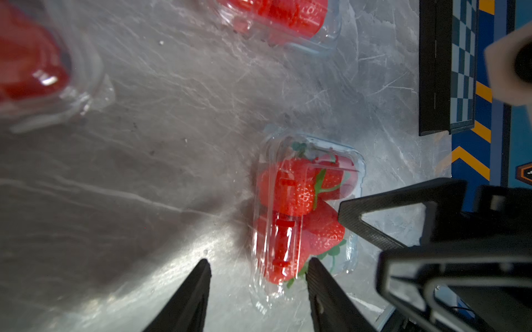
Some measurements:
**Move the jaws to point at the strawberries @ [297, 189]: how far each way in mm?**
Just 24 millimetres right and 18 millimetres up.

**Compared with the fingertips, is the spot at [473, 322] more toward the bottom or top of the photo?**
The spot at [473, 322] is nearer the bottom of the photo than the fingertips.

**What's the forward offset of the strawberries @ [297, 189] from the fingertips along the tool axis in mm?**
40 millimetres ahead.

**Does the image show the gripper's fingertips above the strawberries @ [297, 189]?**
No.

